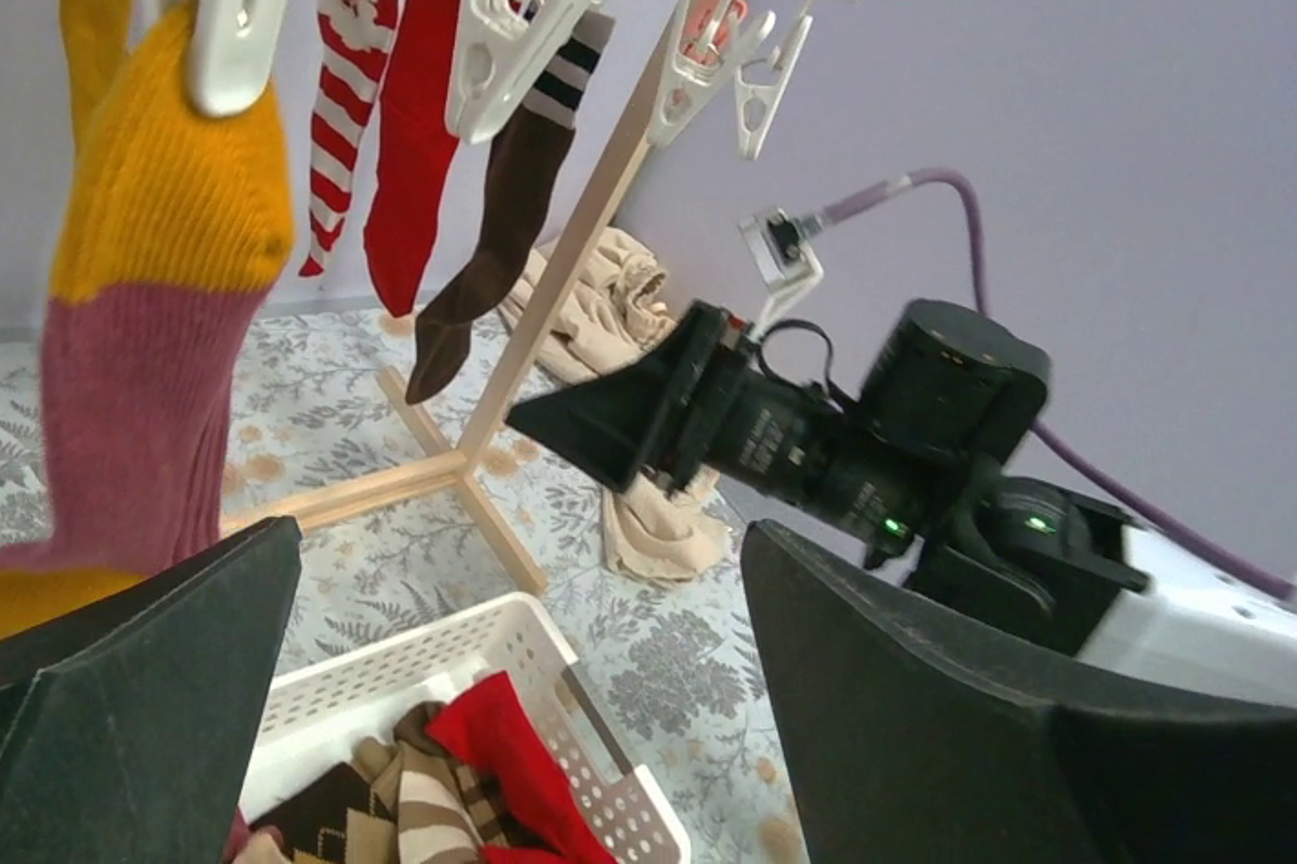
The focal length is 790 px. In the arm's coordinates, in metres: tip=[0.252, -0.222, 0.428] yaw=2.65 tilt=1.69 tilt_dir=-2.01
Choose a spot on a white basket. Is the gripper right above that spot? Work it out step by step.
White basket: at (338, 700)
Spot straight below the gripper: below the image
Gap right in the image: about 0.024 m
Gap up in the image: about 0.166 m
Image right, in the arm's axes = (cos(yaw), sin(yaw)) = (cos(2.65), sin(2.65)) = (-0.882, 0.472)
Image up, in the arm's axes = (-sin(yaw), cos(yaw)) = (-0.472, -0.882)
Move = gap right * image right + gap up * image up = 0.024 * (-0.882, 0.472) + 0.166 * (-0.472, -0.882) = (-0.100, -0.135) m
New position = tip + move = (0.252, -0.222) + (-0.100, -0.135) = (0.152, -0.357) m
Length of the move = sqrt((-0.100)^2 + (-0.135)^2) = 0.168 m
Lined up (within 0.02 m)? 0.168 >= 0.02, so no
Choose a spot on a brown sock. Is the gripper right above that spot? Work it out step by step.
Brown sock: at (532, 143)
Spot straight below the gripper: below the image
Gap right in the image: about 0.021 m
Gap up in the image: about 0.312 m
Image right, in the arm's axes = (cos(yaw), sin(yaw)) = (cos(2.65), sin(2.65)) = (-0.882, 0.472)
Image up, in the arm's axes = (-sin(yaw), cos(yaw)) = (-0.472, -0.882)
Move = gap right * image right + gap up * image up = 0.021 * (-0.882, 0.472) + 0.312 * (-0.472, -0.882) = (-0.166, -0.265) m
New position = tip + move = (0.252, -0.222) + (-0.166, -0.265) = (0.086, -0.487) m
Length of the move = sqrt((-0.166)^2 + (-0.265)^2) = 0.313 m
Lined up (within 0.02 m)? 0.313 >= 0.02, so no
